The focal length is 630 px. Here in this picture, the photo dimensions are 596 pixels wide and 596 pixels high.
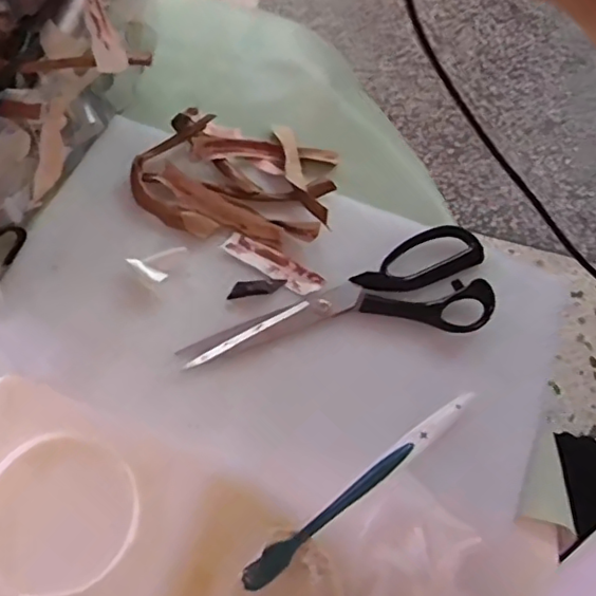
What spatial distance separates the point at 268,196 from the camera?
46.9cm

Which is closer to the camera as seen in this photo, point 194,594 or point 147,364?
point 194,594

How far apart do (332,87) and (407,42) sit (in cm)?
110.8

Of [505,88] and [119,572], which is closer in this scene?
[119,572]

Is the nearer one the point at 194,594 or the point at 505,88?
the point at 194,594

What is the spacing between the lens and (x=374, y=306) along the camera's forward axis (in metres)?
0.44

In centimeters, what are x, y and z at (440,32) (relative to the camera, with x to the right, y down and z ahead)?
(33.9, -63.4, 151.1)

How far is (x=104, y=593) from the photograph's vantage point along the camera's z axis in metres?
0.26

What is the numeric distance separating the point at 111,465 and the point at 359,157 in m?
0.31

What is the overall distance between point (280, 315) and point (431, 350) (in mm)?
106

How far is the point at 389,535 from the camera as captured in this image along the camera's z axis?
37.1 centimetres

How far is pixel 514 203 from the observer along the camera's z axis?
1.35 meters

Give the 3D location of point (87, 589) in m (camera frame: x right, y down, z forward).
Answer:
(-0.087, 0.120, 0.261)

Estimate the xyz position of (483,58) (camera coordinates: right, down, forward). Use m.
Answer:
(0.437, -0.564, 1.492)

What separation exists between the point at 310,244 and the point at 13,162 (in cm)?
20.4

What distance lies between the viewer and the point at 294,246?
1.486 feet

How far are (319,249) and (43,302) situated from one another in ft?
0.63

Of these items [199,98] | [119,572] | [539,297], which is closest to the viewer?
[119,572]

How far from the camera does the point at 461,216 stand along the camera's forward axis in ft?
4.37

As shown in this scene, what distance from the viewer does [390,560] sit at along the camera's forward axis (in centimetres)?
36.4

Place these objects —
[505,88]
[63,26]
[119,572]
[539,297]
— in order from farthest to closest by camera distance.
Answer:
[505,88]
[539,297]
[63,26]
[119,572]

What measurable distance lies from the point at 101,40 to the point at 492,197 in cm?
111.4

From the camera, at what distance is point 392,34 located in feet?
5.09
